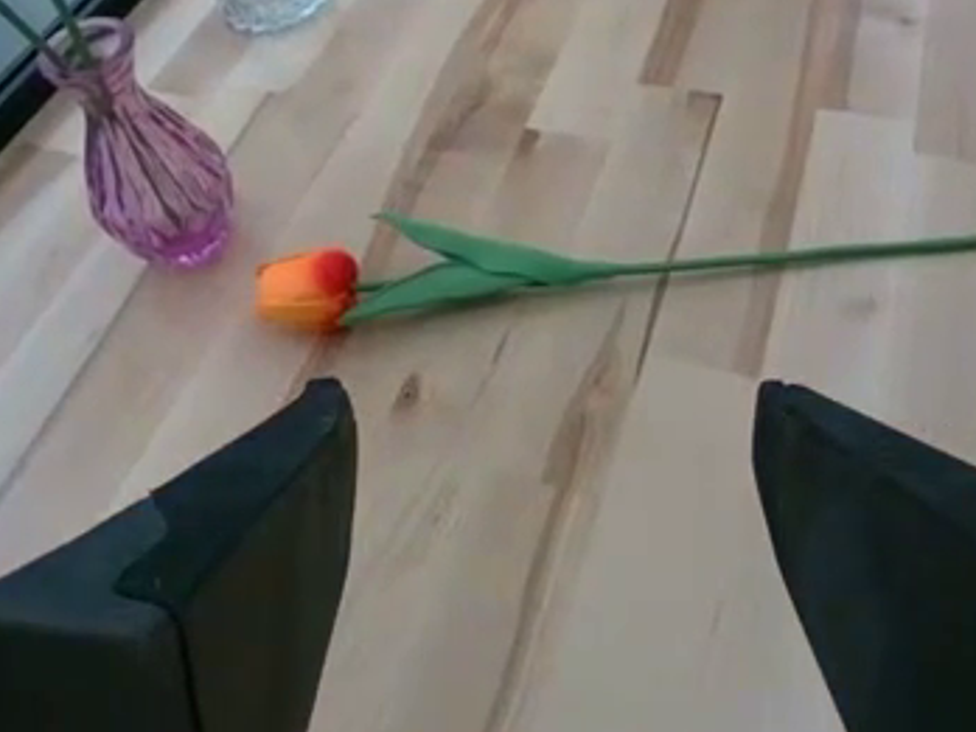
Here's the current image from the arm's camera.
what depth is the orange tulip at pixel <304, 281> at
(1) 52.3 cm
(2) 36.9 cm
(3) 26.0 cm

(2) 36.9 cm

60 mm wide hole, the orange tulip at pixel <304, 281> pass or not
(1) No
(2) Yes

(2) Yes

